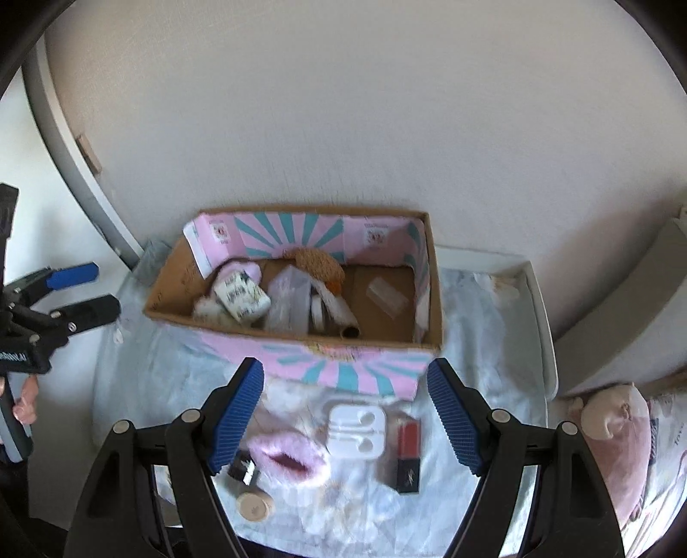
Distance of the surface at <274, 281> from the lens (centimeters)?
That's 33.5 cm.
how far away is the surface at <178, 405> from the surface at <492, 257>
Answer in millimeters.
478 mm or so.
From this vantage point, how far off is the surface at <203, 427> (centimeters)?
6.6 cm, roughly.
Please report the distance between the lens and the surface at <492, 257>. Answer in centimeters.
The depth is 33.2 cm.
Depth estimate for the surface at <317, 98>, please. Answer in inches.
Roughly 7.7 in.
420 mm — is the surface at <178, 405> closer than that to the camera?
yes
